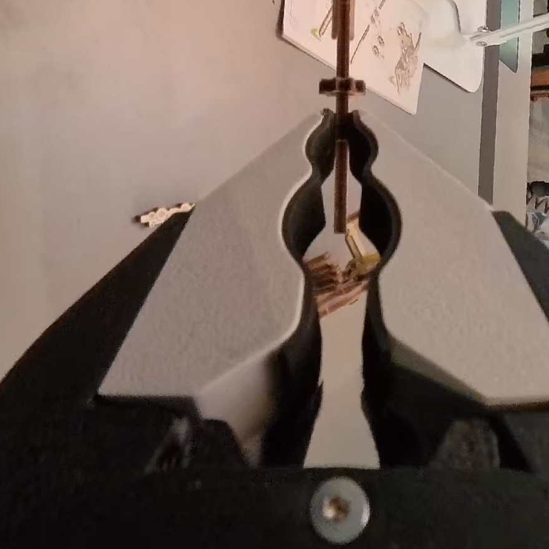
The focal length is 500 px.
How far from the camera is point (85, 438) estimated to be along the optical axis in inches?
2.69

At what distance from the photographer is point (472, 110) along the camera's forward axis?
18.59 inches

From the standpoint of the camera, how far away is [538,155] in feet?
9.687

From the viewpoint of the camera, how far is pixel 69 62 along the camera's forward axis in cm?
18.8

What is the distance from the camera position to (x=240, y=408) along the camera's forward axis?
0.241ft

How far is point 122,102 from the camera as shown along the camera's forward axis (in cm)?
20.6

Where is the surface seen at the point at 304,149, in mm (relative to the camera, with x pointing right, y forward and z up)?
(7, 109, 29)

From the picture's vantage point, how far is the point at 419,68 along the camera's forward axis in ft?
1.215

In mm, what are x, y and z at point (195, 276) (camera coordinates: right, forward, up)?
(-12, 85, 1)

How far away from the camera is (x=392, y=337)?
7.3 centimetres

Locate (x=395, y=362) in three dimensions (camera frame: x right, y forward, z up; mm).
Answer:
(18, 73, -11)

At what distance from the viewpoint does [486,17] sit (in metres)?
0.473
